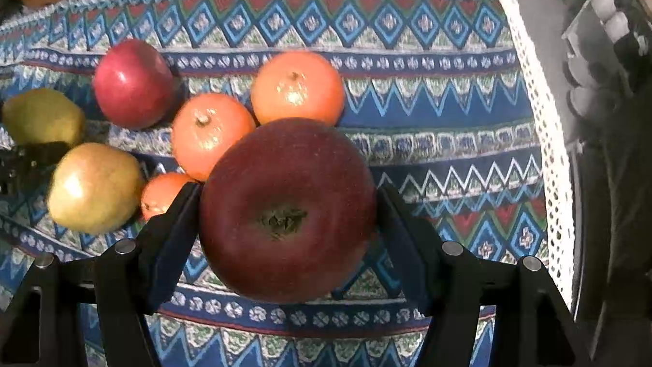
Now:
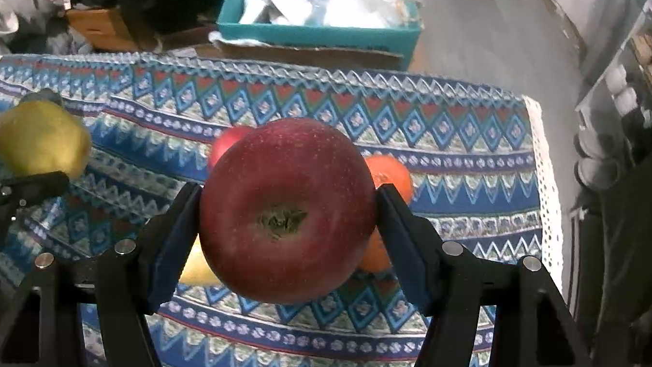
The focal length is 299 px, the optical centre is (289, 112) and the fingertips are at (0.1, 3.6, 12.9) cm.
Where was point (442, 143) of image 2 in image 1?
[389, 40]
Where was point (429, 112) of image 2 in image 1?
[370, 5]
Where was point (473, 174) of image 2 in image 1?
[436, 77]
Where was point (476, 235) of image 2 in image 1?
[447, 157]
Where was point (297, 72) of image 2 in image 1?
out of view
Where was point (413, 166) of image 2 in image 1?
[351, 69]
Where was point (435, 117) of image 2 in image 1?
[378, 10]
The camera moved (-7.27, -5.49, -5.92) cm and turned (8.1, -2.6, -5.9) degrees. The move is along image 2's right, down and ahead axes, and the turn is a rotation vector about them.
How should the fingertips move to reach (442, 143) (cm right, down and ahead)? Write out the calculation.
In image 1: (389, 40)
Lens distortion: too large to triangulate
Depth ≈ 31.6 cm
Right of the camera ≈ 18.0 cm
Down from the camera ≈ 3.6 cm
From the fingertips = (right, down, depth) − fingertips = (18.0, 3.6, 31.6) − (0.1, 3.6, 12.9) = (17.9, 0.0, 18.7) cm
Would closing now pinch that exact spot? no
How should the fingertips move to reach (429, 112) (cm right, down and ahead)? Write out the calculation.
In image 1: (370, 5)
Lens distortion: too large to triangulate
Depth ≈ 33.3 cm
Right of the camera ≈ 17.0 cm
Down from the camera ≈ 0.0 cm
From the fingertips = (right, down, depth) − fingertips = (17.0, 0.0, 33.3) − (0.1, 3.6, 12.9) = (16.9, -3.6, 20.4) cm
Would closing now pinch that exact spot? no
